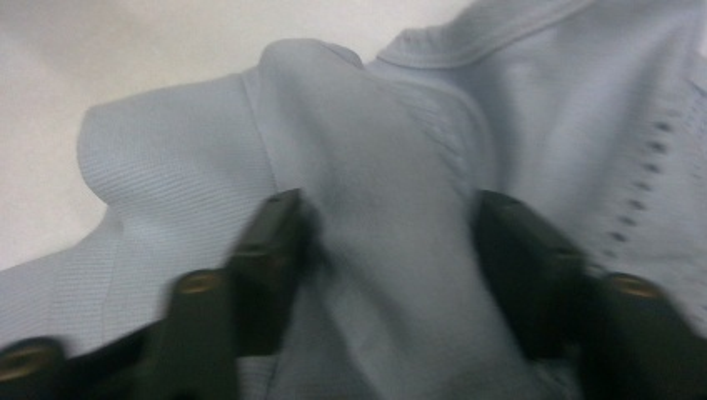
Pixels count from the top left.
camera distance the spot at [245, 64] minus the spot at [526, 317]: 3.7 in
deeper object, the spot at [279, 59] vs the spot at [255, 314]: the spot at [279, 59]
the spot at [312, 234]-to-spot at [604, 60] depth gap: 1.8 in
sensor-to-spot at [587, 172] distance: 5.0 in
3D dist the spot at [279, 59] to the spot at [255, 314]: 3.8 in
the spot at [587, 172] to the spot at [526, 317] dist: 3.0 in
